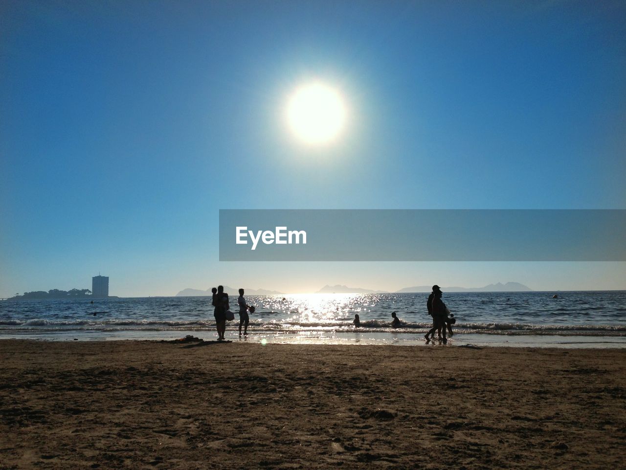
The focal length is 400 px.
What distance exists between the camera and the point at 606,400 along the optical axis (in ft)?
20.2

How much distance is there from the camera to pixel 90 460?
3.91 meters

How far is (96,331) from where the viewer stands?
25.6 meters

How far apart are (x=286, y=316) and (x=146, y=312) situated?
24.9 meters

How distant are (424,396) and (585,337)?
715 inches

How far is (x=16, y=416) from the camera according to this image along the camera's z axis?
5.32 meters

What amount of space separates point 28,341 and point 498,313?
42.7 m

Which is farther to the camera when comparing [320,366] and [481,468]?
[320,366]

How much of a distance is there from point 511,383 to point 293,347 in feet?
25.1

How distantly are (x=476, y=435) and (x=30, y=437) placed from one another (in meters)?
5.10

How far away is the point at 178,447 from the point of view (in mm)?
4238

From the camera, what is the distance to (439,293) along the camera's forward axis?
1623 centimetres

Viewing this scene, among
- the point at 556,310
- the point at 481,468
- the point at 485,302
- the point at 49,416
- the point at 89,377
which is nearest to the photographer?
the point at 481,468

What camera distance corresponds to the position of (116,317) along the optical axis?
148 ft

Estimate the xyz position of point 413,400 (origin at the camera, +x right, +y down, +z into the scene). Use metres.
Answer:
(1.55, 2.55, 6.14)

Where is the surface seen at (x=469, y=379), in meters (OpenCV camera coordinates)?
(3.04, 2.80, 7.70)

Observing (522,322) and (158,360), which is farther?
(522,322)

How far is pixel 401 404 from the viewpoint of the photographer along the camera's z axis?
5.89 meters

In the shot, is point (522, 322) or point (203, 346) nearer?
point (203, 346)

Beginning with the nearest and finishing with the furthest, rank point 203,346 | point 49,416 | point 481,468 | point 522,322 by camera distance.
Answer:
point 481,468
point 49,416
point 203,346
point 522,322

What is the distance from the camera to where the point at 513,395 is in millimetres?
6484

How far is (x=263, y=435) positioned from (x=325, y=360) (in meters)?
5.70

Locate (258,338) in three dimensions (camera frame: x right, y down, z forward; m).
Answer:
(-2.52, 4.83, 18.55)
